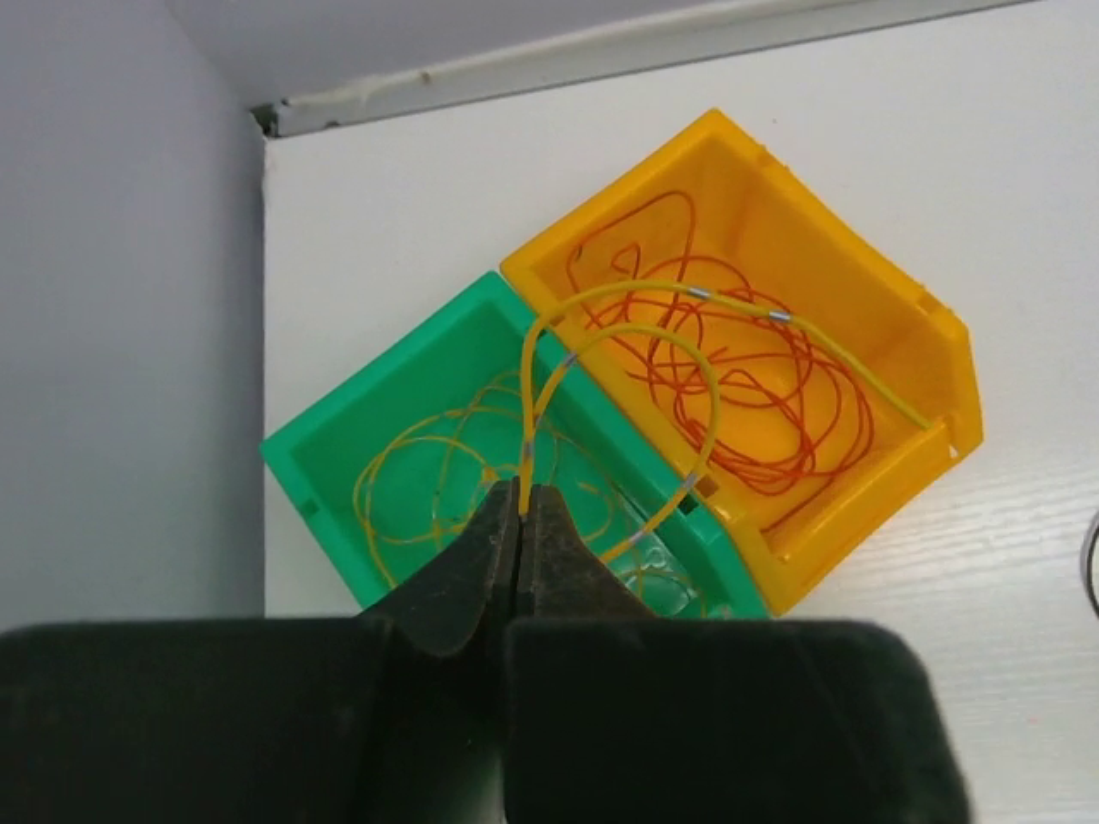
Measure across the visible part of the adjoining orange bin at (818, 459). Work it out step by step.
Physical size: about 17.8 cm
Edges: (630, 170), (898, 505)
Apparent size = sqrt((898 - 630)^2 + (505 - 170)^2) = 429 px
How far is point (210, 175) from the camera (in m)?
0.374
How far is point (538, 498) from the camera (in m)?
0.129
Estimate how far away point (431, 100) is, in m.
0.417
